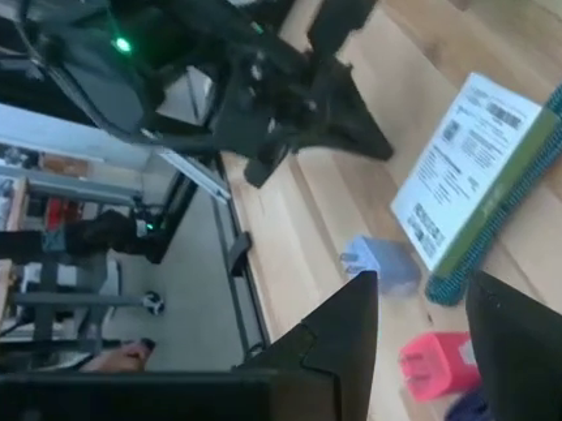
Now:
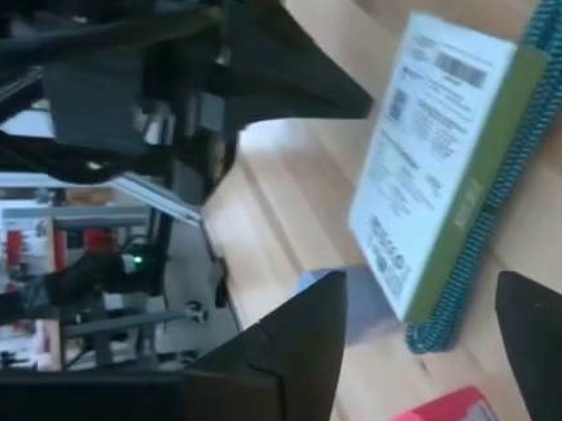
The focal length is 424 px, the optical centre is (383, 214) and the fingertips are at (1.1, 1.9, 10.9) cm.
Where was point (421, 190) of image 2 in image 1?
[462, 187]
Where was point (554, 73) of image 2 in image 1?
[561, 129]
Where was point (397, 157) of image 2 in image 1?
[445, 164]
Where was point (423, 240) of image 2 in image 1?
[458, 219]
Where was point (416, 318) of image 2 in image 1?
[442, 272]
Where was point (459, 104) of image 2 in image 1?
[500, 136]
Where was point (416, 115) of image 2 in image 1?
[466, 138]
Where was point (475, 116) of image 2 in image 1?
[509, 145]
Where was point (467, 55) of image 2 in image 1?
[510, 108]
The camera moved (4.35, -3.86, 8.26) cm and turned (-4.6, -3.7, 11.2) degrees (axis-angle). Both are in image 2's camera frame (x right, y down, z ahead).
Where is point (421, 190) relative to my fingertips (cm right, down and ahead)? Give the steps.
Match in image 1: (462, 187)
Lens distortion: small
Without the rotation = (462, 187) rotated by (4.6, 3.7, -11.2) degrees = (481, 134)
Shift in x = 481 − 421 = 60 px
Pixels from centre = 481 − 383 = 98 px
Depth = (focal length × move right − pixels from centre × move ahead) ÷ shift = (424 × 4.35 − 98 × 8.26) ÷ 60 = (1844.4 − 809.48) ÷ 60 = 1034.92 ÷ 60 = 17.2 cm
Right of the camera = (x − centre x) × depth ÷ focal length = (421 − 383) × 17.2 ÷ 424 = 1.5 cm
Down from the camera = (y − centre y) × depth ÷ focal length = (190 − 214) × 17.2 ÷ 424 = -1.0 cm
From the fingertips = (right, down, depth) − fingertips = (1.5, -1.0, 17.2) − (1.1, 1.9, 10.9) = (0.4, -2.9, 6.3) cm
Would the fingertips close on that exact spot? no
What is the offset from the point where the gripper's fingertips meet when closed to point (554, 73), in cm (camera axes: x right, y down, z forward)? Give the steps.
Match in image 1: (561, 129)
Lens distortion: small
Without the rotation = (561, 129) rotated by (4.6, 3.7, -11.2) degrees = (574, 52)
Shift in y = 52 − 73 = -21 px
Pixels from centre = 52 − 214 = -162 px
Depth = (focal length × move down − pixels from centre × move ahead) ÷ shift = (424 × (-3.86) − (-162) × 8.26) ÷ (-21) = (-1636.64 − (-1338.12)) ÷ (-21) = -298.52 ÷ (-21) = 14.2 cm
Right of the camera = (x − centre x) × depth ÷ focal length = (554 − 383) × 14.2 ÷ 424 = 5.7 cm
Down from the camera = (y − centre y) × depth ÷ focal length = (73 − 214) × 14.2 ÷ 424 = -4.7 cm
From the fingertips = (right, down, depth) − fingertips = (5.7, -4.7, 14.2) − (1.1, 1.9, 10.9) = (4.6, -6.6, 3.3) cm
Would the fingertips close on that exact spot? no
